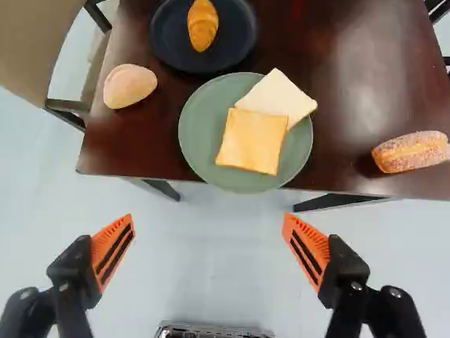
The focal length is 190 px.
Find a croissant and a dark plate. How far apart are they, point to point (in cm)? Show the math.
Croissant: at (203, 17), depth ≈ 39.8 cm
Dark plate: at (234, 41), depth ≈ 43.1 cm
Offset across the image ≈ 7.8 cm
Depth offset = 43.1 - 39.8 = 3.3 cm
Total distance = √(offset across the image² + depth offset²) = √(7.8² + 3.3²) = 8.5 cm
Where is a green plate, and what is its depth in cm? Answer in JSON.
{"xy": [204, 112], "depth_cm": 39.1}
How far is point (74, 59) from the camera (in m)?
1.331
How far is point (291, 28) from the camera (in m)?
0.441
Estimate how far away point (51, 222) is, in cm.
109.6
